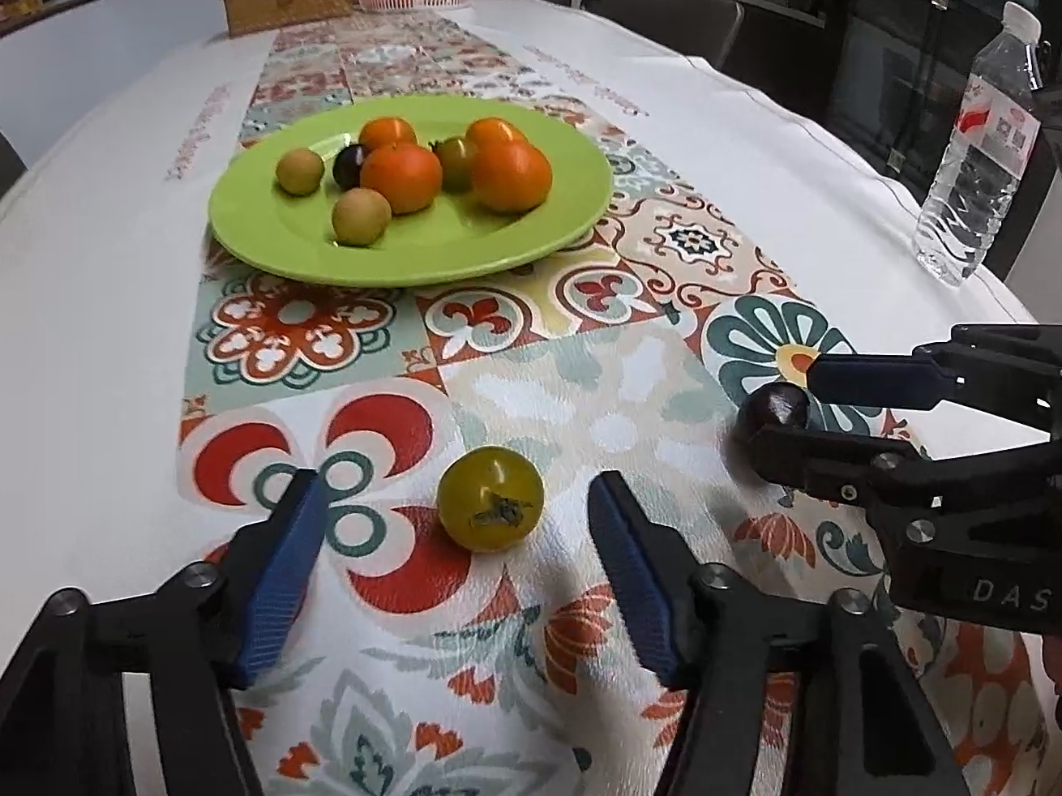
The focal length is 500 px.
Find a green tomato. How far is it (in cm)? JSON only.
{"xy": [490, 498], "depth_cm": 12.0}
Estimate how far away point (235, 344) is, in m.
0.189
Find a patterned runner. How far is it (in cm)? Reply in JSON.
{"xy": [545, 368], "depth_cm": 17.9}
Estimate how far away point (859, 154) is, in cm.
99.9
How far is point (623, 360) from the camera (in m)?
0.182
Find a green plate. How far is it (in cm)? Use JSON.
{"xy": [545, 242], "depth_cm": 19.8}
